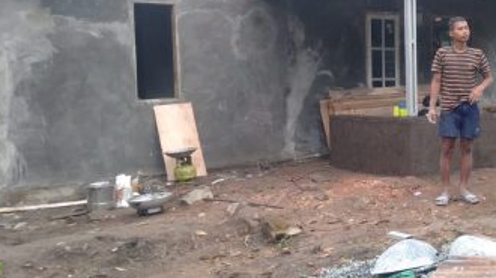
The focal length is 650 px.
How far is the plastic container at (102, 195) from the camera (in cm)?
692.6
